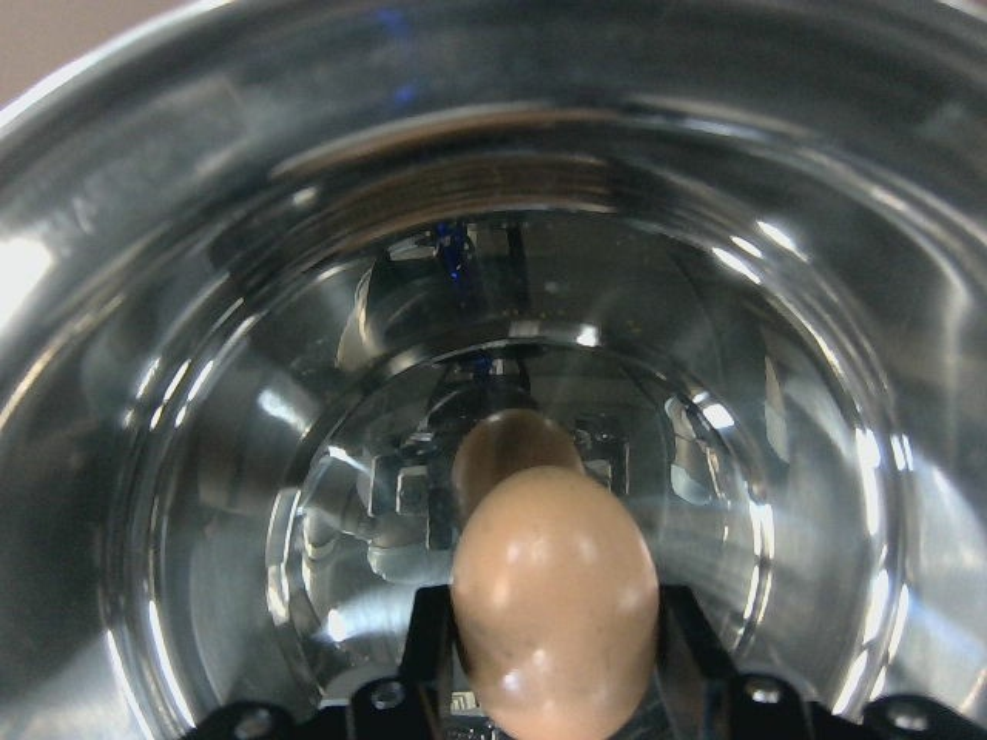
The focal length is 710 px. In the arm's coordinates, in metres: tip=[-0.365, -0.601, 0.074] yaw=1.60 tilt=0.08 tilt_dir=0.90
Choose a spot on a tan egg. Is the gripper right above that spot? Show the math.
Tan egg: pixel (552, 569)
Going straight down, the gripper lands at: (552, 628)
Error right in the image ~ -0.002 m
Error up in the image ~ 0.022 m
Image right, in the arm's axes = (cos(yaw), sin(yaw)) = (cos(1.60), sin(1.60)) = (-0.029, 1.000)
Image up, in the arm's axes = (-sin(yaw), cos(yaw)) = (-1.000, -0.029)
Move = error right * image right + error up * image up = -0.002 * (-0.029, 1.000) + 0.022 * (-1.000, -0.029) = (-0.022, -0.003) m
Target = tip + move = (-0.365, -0.601) + (-0.022, -0.003) = (-0.387, -0.604) m
Length of the move = sqrt((-0.022)**2 + (-0.003)**2) = 0.022 m
Lined up (within 0.02 m)? 0.022 >= 0.02, so no
